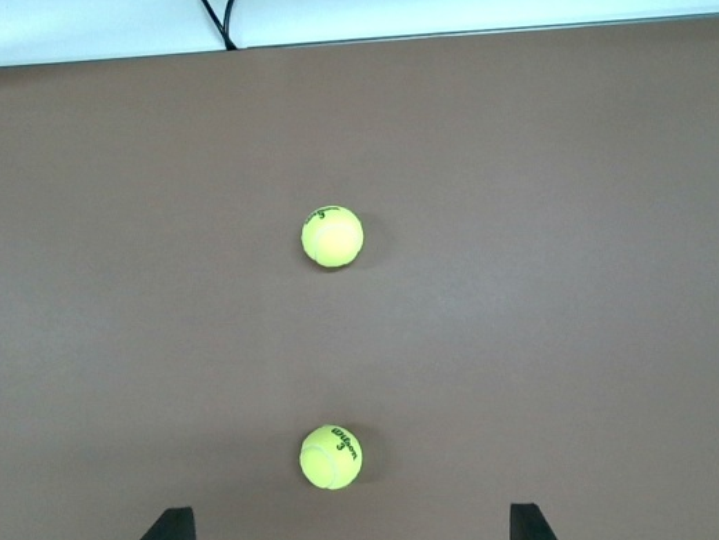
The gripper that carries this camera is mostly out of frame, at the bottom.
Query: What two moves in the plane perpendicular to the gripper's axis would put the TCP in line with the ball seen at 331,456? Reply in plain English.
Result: Move the gripper 0.045 metres to the left and 0.129 metres down.
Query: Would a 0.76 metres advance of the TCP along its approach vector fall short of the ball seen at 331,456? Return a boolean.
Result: False
